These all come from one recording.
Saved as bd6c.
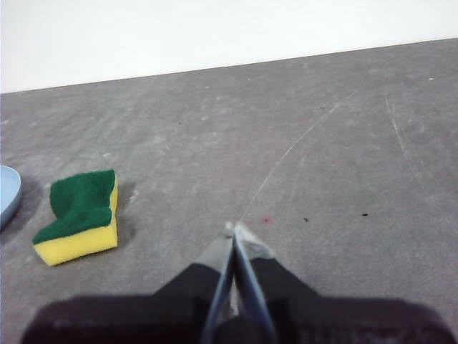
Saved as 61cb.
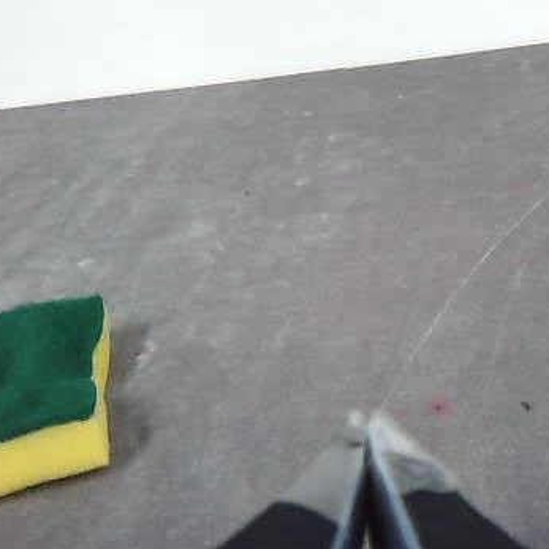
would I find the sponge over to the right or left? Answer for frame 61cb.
left
